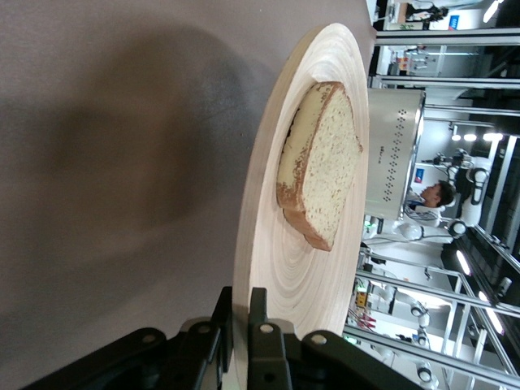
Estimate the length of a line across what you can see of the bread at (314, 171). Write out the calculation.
Real size: about 9.6 cm
Endpoints: (297, 230), (342, 84)
Size in pixels = sqrt((342 - 297)^2 + (230 - 84)^2) = 153 px
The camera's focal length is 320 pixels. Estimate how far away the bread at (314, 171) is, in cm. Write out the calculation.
Depth = focal length * real size / size in pixels = 320 * 9.6 / 153 = 20.1 cm
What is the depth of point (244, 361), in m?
0.131
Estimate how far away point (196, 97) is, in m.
0.229
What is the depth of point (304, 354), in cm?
10.9
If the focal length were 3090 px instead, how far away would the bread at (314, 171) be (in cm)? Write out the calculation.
Depth = focal length * real size / size in pixels = 3090 * 9.6 / 153 = 193.9 cm
